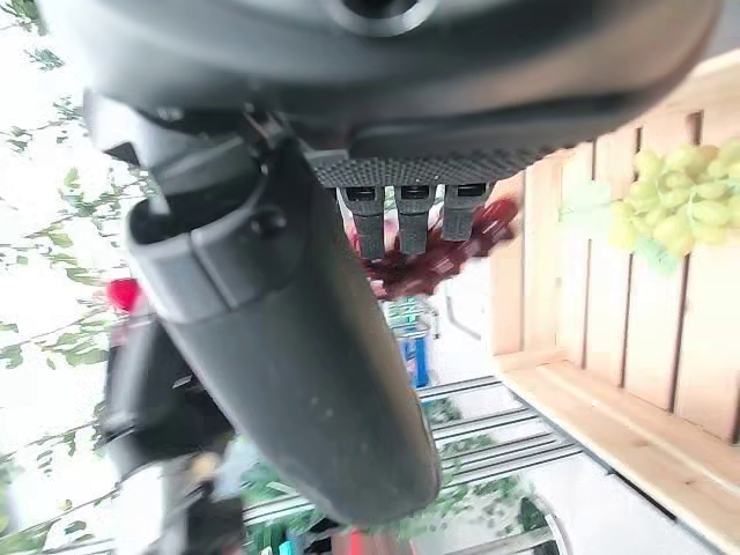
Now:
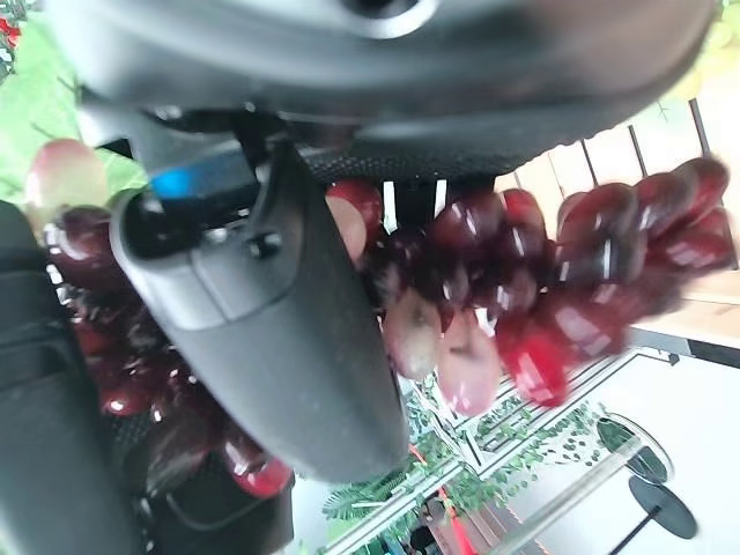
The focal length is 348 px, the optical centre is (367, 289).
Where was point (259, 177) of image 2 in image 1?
moved
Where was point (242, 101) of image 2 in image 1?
on the gripper
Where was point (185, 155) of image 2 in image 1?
moved
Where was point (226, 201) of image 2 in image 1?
on the gripper
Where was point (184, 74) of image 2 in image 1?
on the gripper
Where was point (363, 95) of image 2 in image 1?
on the gripper
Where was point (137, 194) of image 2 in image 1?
on the gripper
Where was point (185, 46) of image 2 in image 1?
on the gripper
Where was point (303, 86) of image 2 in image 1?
on the gripper
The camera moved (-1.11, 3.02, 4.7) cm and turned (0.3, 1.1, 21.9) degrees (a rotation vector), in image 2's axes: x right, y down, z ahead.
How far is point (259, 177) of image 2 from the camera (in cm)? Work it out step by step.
Match in image 1: it moved, so can't triangulate
Estimated depth ≈ 5.5 cm
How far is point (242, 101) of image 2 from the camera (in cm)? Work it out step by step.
Match in image 1: it moves with the camera, so can't triangulate
Estimated depth ≈ 5.1 cm
